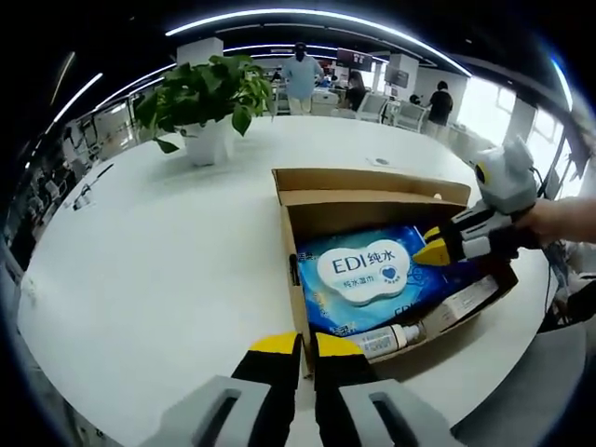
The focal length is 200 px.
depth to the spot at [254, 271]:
24.5 centimetres
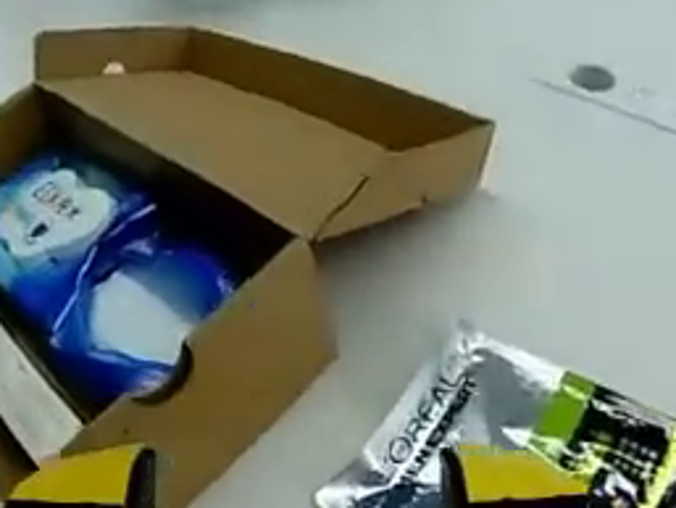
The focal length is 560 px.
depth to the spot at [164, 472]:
21.1 centimetres
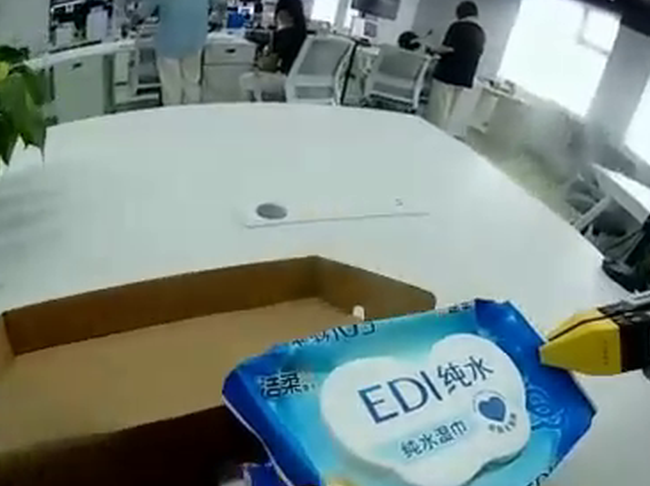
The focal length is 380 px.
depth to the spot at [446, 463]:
11.5 centimetres
